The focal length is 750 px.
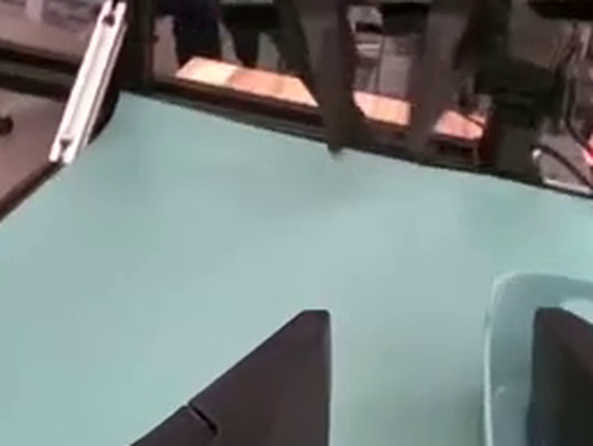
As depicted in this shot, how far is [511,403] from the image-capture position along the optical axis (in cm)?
42.3

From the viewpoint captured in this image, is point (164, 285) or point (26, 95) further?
point (26, 95)

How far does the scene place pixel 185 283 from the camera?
491mm

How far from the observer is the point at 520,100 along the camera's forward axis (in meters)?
0.638

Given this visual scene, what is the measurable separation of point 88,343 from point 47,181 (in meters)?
0.191

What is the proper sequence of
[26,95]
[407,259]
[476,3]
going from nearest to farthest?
1. [476,3]
2. [407,259]
3. [26,95]

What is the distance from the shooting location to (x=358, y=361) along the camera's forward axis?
0.441 m

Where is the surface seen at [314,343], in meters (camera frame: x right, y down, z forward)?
(0.003, 0.015, 0.092)

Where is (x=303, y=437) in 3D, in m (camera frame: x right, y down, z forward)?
(0.001, 0.023, 0.080)

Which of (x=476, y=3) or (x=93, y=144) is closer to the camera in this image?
(x=476, y=3)

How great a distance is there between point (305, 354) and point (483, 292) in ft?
1.455

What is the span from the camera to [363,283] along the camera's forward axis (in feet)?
1.669

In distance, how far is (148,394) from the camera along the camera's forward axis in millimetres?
407

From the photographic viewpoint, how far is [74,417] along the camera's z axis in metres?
0.390

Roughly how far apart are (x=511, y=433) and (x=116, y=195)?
1.080 feet

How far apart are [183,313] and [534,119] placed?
356mm

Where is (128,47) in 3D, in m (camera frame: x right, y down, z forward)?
(-0.145, -0.153, 0.675)

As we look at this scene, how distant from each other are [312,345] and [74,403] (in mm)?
336

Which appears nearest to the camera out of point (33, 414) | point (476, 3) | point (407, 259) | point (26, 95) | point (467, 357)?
point (476, 3)

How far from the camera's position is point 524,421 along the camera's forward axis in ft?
1.348

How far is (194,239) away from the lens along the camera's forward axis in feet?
1.748

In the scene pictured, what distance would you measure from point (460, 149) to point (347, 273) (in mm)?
238

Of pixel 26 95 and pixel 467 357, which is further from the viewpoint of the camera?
pixel 26 95
